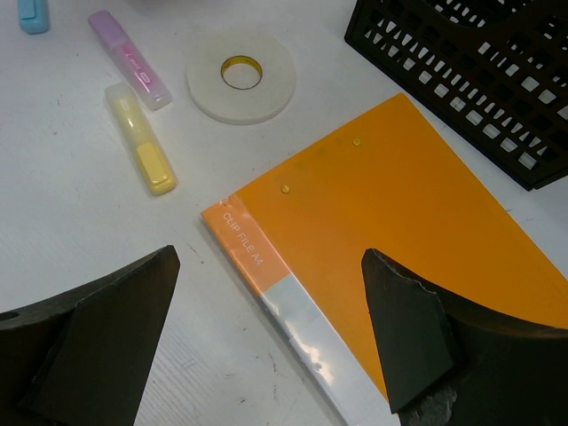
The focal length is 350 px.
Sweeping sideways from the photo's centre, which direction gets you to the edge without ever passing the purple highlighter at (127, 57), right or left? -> right
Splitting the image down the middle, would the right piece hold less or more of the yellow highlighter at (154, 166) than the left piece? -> less
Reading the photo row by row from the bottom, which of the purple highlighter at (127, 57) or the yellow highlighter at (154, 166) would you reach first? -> the yellow highlighter
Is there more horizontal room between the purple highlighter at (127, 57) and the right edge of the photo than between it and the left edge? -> yes
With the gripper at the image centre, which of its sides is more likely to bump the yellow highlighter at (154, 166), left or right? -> left
